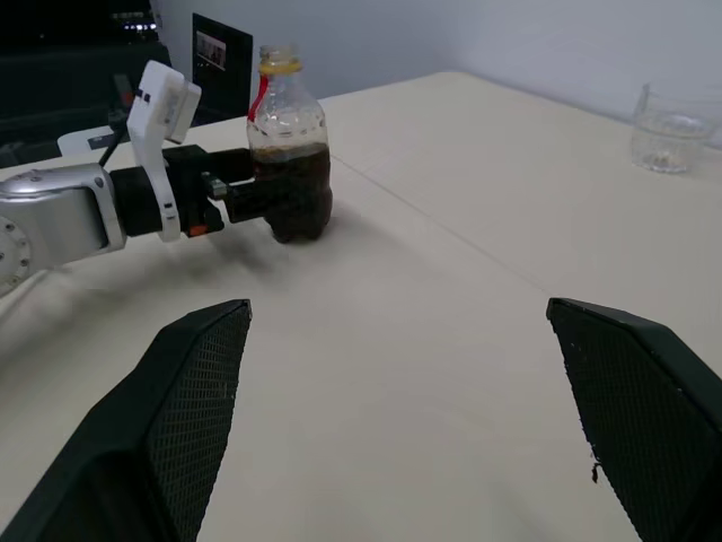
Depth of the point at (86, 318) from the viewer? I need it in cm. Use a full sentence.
Looking through the camera, the point at (86, 318) is about 33.2cm away.

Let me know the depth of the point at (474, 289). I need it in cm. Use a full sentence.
Along the camera's viewing axis, the point at (474, 289) is 35.4cm out.

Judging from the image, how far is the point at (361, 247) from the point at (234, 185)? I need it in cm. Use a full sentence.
Between the point at (361, 247) and the point at (234, 185), the distance is 12.2cm.

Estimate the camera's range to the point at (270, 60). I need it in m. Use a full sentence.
The point at (270, 60) sits 0.335m from the camera.

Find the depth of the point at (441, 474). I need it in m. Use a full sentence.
The depth of the point at (441, 474) is 0.238m.

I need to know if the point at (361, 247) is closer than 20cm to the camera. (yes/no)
no

